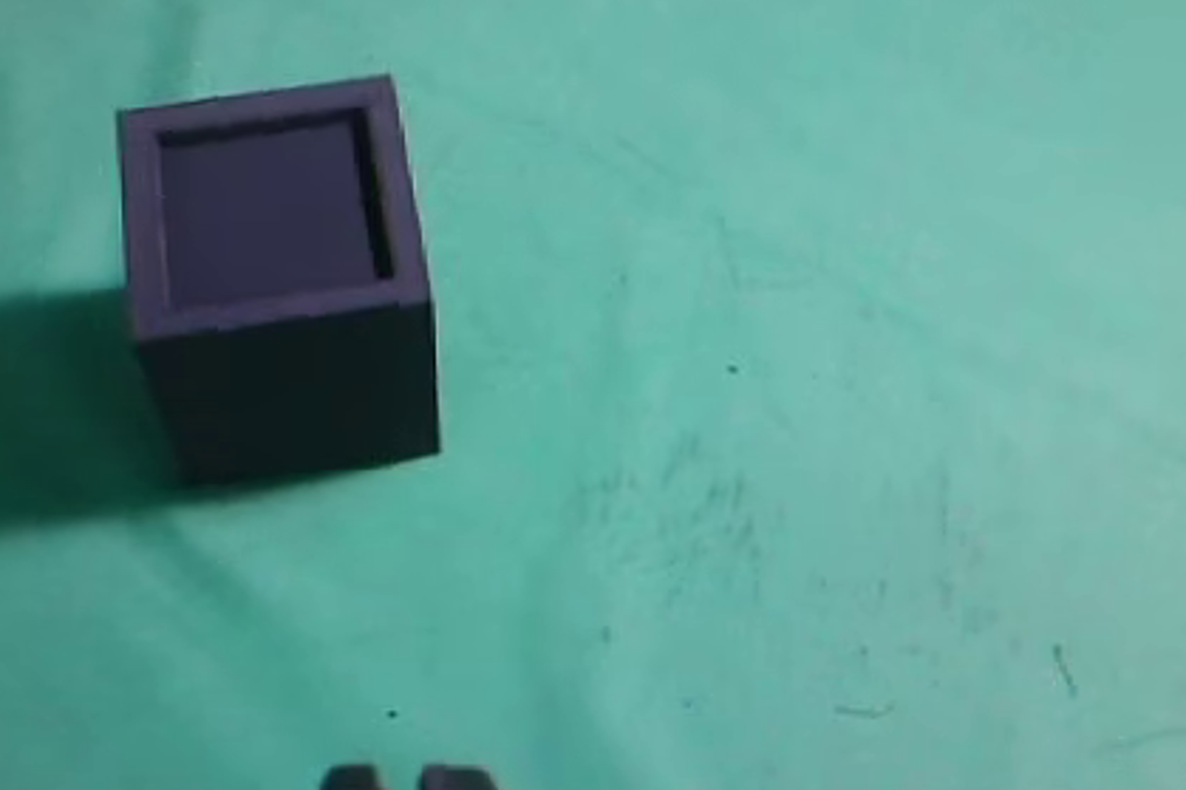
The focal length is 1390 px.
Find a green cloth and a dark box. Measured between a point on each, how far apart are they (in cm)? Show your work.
Green cloth: pixel (853, 261), depth ≈ 45.9 cm
Dark box: pixel (278, 273), depth ≈ 37.6 cm
Difference across the image ≈ 18.3 cm
Depth difference = 45.9 - 37.6 = 8.3 cm
Total distance = √(difference across the image² + depth difference²) = √(18.3² + 8.3²) = 20.1 cm
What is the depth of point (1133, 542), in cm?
40.8
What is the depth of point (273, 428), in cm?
40.7
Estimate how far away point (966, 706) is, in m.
0.39
